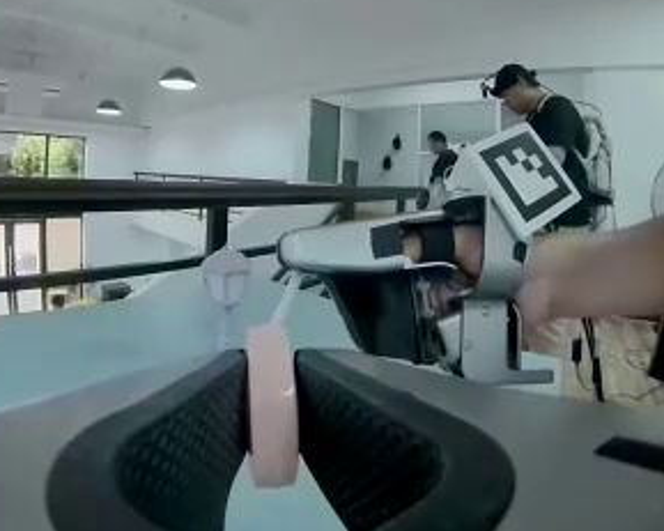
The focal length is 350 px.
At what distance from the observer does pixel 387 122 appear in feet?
17.806

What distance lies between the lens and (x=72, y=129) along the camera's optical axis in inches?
181.95

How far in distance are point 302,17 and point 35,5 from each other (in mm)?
3837

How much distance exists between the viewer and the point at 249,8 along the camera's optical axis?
4.047 m

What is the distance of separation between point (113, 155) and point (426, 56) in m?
5.470

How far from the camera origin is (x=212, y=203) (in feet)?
3.181

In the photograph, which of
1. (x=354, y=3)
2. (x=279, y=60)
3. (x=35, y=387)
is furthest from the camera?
(x=279, y=60)

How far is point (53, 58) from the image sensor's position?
3.941 m

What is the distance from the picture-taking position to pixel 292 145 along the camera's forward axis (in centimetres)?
474.4

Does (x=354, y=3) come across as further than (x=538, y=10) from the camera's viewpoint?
Yes

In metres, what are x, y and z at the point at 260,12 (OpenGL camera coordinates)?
(-0.974, 3.814, -4.240)

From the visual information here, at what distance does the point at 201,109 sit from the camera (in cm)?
537.7

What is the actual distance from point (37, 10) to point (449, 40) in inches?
211.59

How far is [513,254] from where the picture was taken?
19.5cm

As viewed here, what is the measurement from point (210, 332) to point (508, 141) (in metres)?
0.585

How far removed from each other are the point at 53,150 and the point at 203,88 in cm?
296.5

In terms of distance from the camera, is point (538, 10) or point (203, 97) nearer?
point (538, 10)

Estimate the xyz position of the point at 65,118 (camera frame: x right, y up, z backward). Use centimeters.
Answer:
(-462.6, 239.7, -449.9)

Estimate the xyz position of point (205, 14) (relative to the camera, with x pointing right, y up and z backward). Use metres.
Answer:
(-1.751, 3.602, -3.893)

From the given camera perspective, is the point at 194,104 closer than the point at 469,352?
No

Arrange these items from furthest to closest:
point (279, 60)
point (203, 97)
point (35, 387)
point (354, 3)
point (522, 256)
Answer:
point (203, 97) > point (279, 60) > point (354, 3) > point (35, 387) > point (522, 256)

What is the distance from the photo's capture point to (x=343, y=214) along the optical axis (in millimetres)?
4054

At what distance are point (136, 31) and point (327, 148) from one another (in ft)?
11.716
